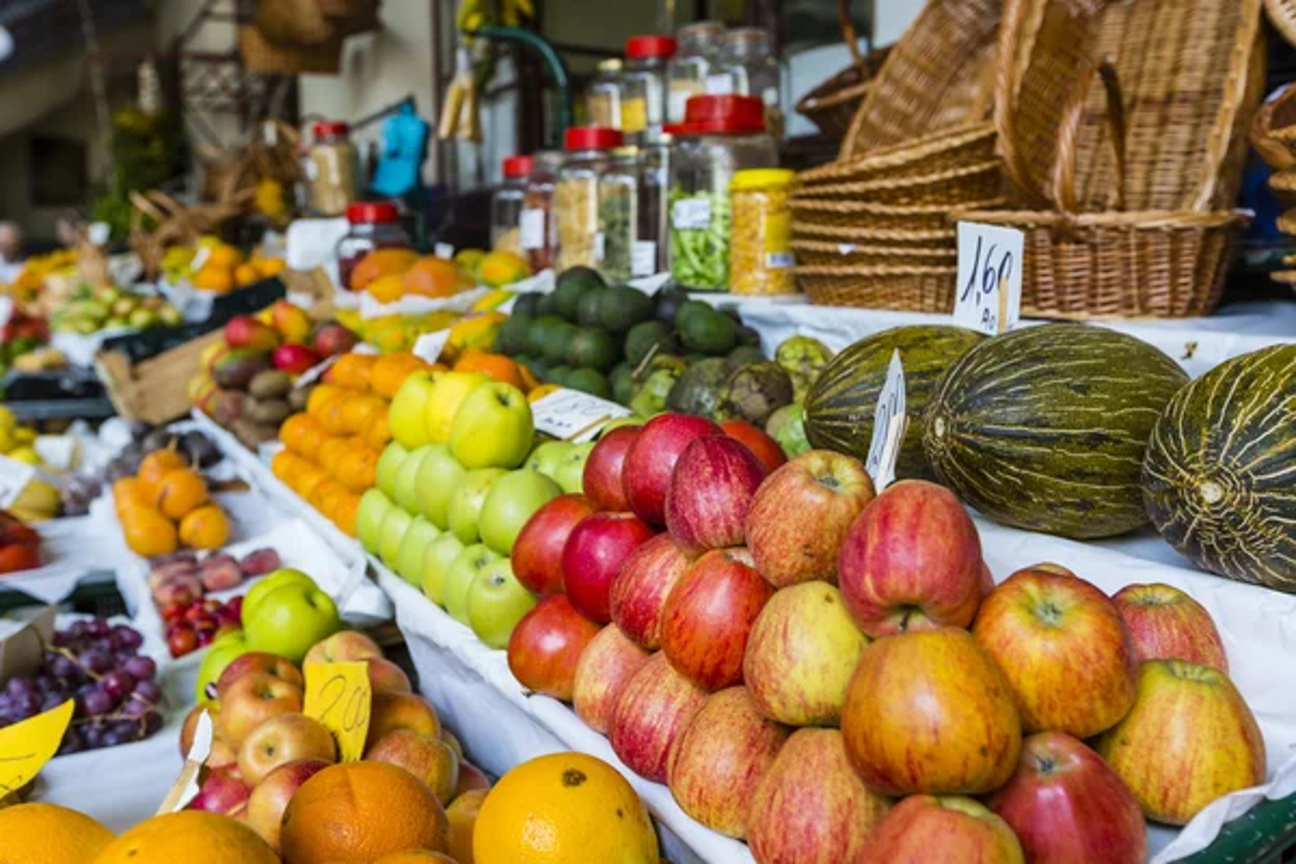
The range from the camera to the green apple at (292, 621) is 143.2 cm.
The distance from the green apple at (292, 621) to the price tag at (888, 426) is 68.3 cm.
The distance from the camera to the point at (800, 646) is 92.1 cm.
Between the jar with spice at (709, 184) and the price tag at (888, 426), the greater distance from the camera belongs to the jar with spice.
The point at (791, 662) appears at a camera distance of 92.1 cm.
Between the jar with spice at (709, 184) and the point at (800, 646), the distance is 94.2 cm.
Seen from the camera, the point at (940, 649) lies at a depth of 85.6 cm.
